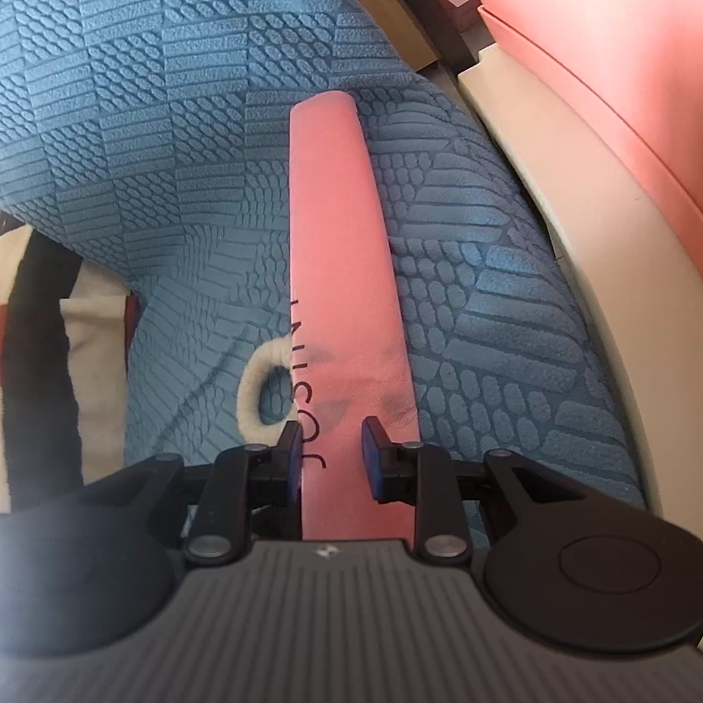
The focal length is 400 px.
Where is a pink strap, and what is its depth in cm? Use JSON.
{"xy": [351, 372], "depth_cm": 15.4}
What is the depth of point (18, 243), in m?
0.310
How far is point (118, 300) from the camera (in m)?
0.373
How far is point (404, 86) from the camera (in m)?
0.225
